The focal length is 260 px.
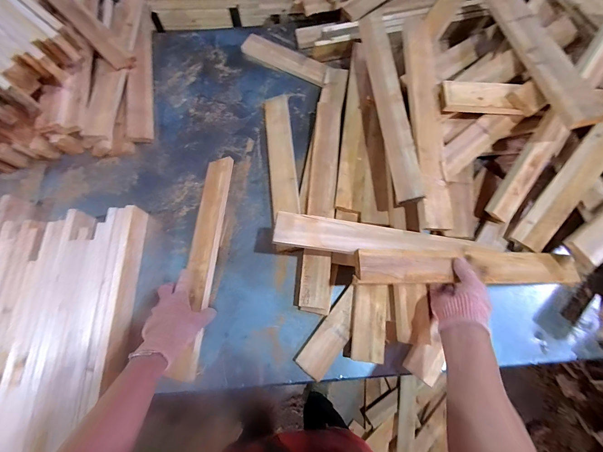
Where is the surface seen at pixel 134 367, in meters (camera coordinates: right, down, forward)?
(-0.256, 0.216, 0.406)

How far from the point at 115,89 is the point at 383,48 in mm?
706

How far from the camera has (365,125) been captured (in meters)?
0.649

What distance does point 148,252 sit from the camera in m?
0.626

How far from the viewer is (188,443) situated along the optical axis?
1.156 m

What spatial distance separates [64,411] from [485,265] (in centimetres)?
82.1

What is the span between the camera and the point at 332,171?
0.620 m

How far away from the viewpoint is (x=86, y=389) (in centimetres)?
48.6

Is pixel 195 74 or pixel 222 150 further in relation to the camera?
pixel 195 74

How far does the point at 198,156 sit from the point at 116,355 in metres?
0.478

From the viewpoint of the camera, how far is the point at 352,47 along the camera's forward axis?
74.8 centimetres

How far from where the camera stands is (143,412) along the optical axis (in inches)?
15.36

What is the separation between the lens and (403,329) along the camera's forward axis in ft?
1.625

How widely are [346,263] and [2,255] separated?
73.8cm

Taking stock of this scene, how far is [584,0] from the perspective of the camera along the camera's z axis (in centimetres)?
60.2

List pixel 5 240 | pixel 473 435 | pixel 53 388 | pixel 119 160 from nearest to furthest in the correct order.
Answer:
pixel 473 435
pixel 53 388
pixel 5 240
pixel 119 160

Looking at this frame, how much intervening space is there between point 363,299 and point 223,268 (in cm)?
31.4

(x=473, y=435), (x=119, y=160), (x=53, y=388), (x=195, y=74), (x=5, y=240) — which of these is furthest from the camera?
(x=195, y=74)

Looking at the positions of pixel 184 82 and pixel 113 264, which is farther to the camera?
pixel 184 82

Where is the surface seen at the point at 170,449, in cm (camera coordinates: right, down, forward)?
(-56.3, 95.8, 113.6)

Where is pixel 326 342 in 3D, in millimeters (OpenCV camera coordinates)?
(51, 234, 533)

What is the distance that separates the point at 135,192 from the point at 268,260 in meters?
0.389

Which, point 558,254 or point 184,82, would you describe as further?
point 184,82
